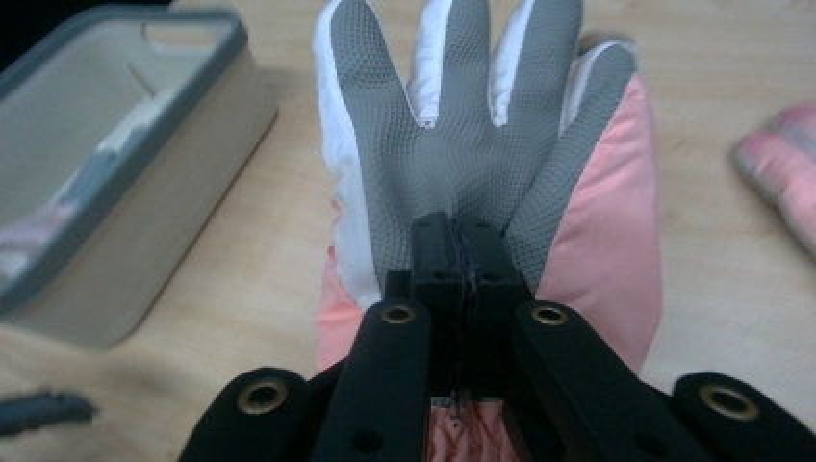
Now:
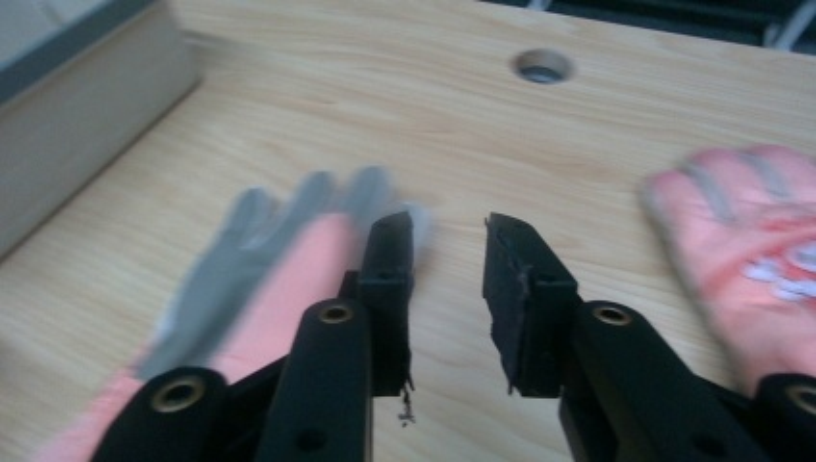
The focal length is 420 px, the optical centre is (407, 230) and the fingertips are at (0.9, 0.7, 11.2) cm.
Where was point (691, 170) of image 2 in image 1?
[779, 131]
